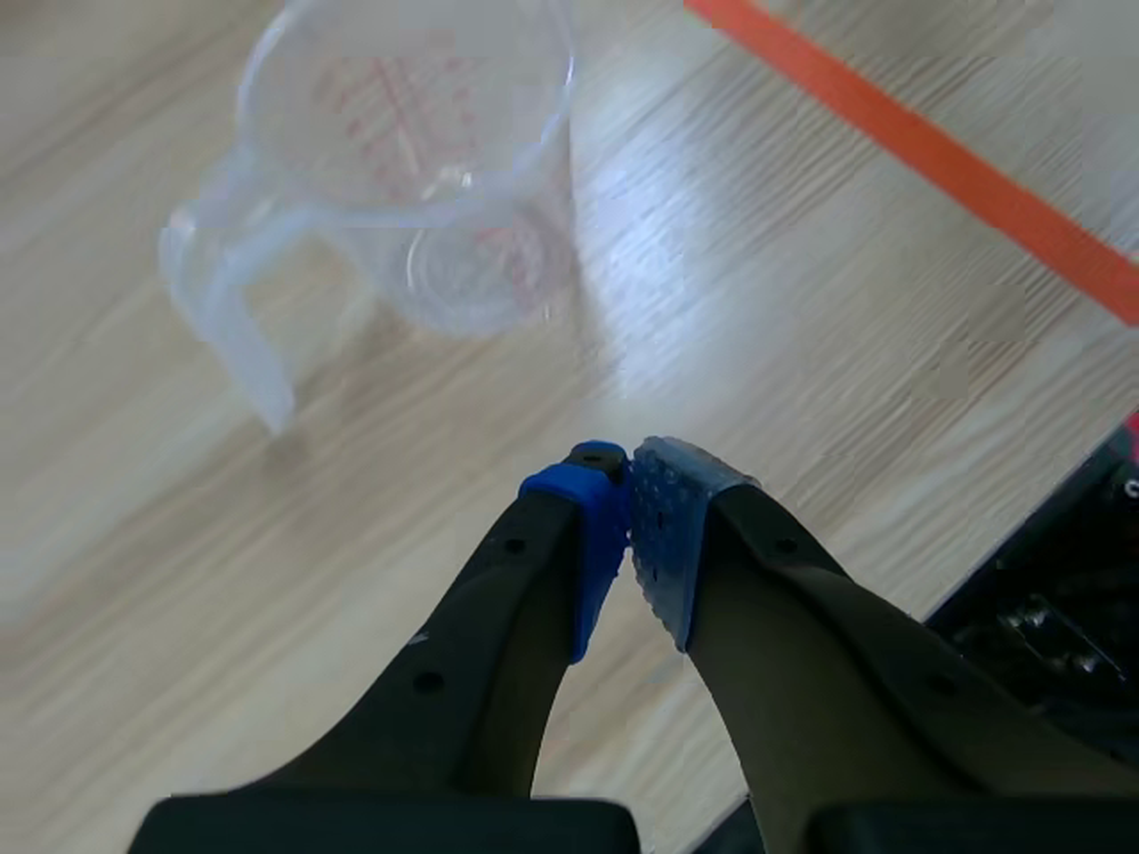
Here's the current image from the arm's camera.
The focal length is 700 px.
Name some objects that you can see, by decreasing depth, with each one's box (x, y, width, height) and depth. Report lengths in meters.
clear plastic measuring cup: [160, 0, 413, 431], 0.285 m
orange tape strip: [685, 0, 454, 326], 0.238 m

